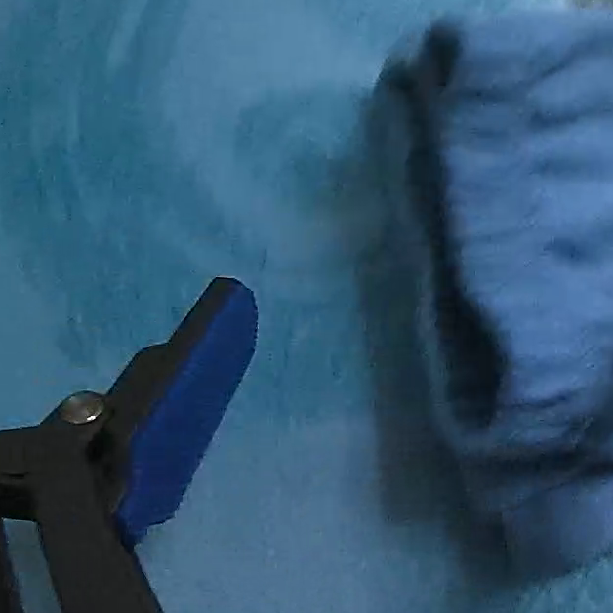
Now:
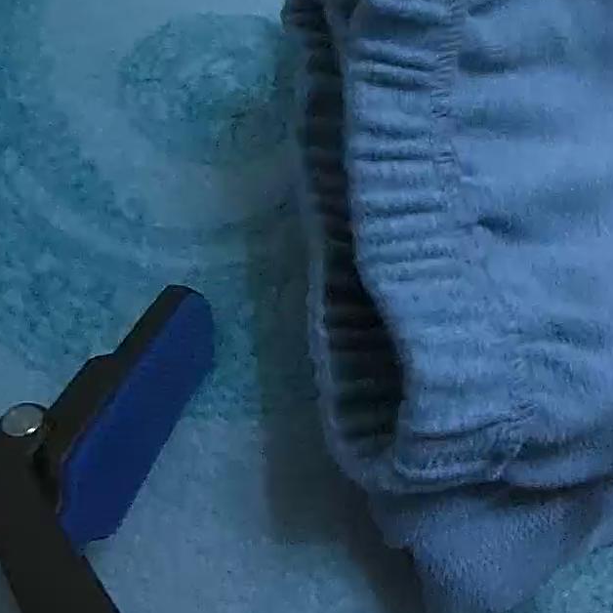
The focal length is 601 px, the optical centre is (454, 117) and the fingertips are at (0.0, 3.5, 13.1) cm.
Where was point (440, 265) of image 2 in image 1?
[522, 281]
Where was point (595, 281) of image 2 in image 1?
out of view
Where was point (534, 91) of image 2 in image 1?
[589, 140]
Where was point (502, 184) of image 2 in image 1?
[567, 216]
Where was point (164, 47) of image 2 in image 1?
[271, 110]
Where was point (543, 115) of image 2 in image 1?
[597, 160]
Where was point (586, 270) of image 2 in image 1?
out of view
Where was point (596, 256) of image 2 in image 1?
out of view
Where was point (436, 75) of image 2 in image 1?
[512, 133]
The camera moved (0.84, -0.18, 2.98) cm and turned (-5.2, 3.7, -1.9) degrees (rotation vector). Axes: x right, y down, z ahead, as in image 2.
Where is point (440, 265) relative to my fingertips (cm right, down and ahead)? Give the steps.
In image 1: (522, 281)
Lens distortion: small
Corrected for the turn = (522, 281) rotated by (5.2, -3.7, 1.9) degrees = (477, 224)
Parallax in y = 224 − 265 = -41 px
Pixels from centre = 224 − 117 = 107 px
Depth = (focal length × move down − pixels from centre × move ahead) ÷ parallax = (601 × (-0.18) − 107 × 2.98) ÷ (-41) = (-108.18 − 318.86) ÷ (-41) = -427.04 ÷ (-41) = 10.4 cm
Right of the camera = (x − centre x) × depth ÷ focal length = (440 − 454) × 10.4 ÷ 601 = -0.2 cm
Down from the camera = (y − centre y) × depth ÷ focal length = (265 − 117) × 10.4 ÷ 601 = 2.6 cm
Offset = (right, down, depth) − fingertips = (-0.2, 2.6, 10.4) − (0.0, 3.5, 13.1) = (-0.2, -0.9, -2.7) cm
Would closing now pinch that exact spot? maybe
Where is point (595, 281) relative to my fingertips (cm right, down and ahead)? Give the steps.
In image 1: out of view, so can't triangulate
Depth by eye ≈ 12.1 cm
Right of the camera ≈ 3.0 cm
Down from the camera ≈ 3.4 cm
Offset = (right, down, depth) − fingertips = (3.0, 3.4, 12.1) − (0.0, 3.5, 13.1) = (3.0, -0.1, -1.0) cm
Would closing now pinch that exact spot? maybe
